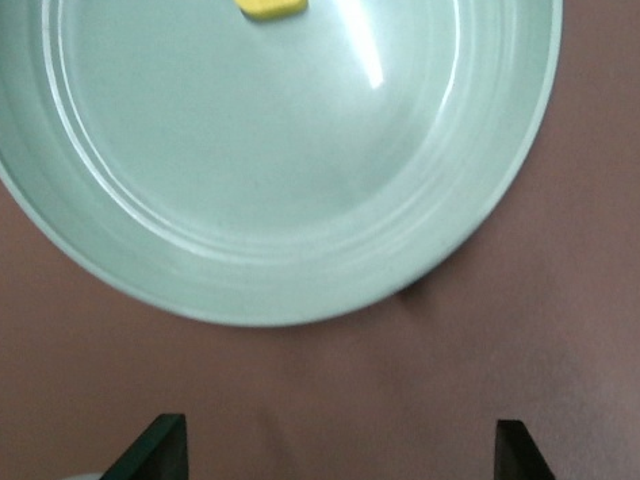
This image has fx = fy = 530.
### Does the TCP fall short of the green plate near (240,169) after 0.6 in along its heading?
Yep.

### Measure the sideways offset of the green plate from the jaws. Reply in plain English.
1.6 in left, more or less.

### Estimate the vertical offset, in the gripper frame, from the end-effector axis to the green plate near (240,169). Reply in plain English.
Move the gripper 3.5 in up.

